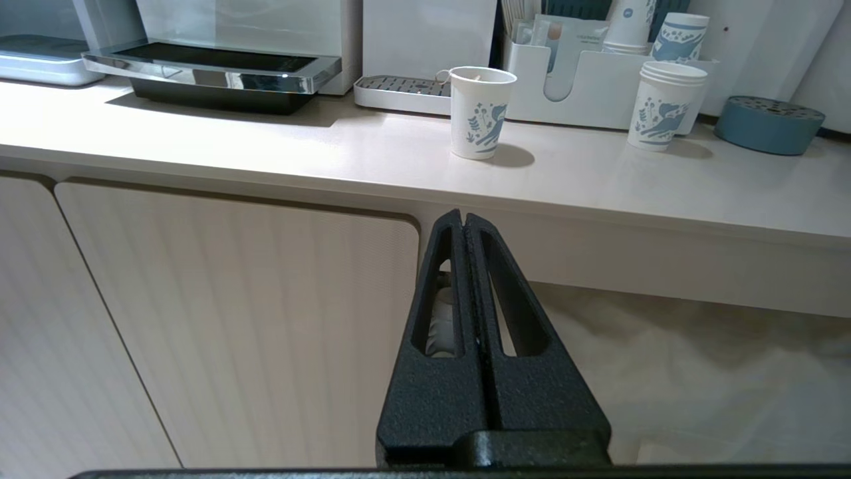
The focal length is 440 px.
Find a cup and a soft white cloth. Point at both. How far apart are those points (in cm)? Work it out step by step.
Cup: pixel (483, 84), depth: about 45.1 cm
Soft white cloth: pixel (719, 378), depth: about 69.2 cm
Difference in the image plane: about 56.4 cm
Depth difference = 69.2 - 45.1 = 24.1 cm
Total distance = sqrt(difference in the image plane^2 + depth difference^2) = sqrt(56.4^2 + 24.1^2) = 61.3 cm
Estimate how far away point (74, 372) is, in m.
0.667
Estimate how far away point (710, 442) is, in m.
0.717
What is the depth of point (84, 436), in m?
0.779
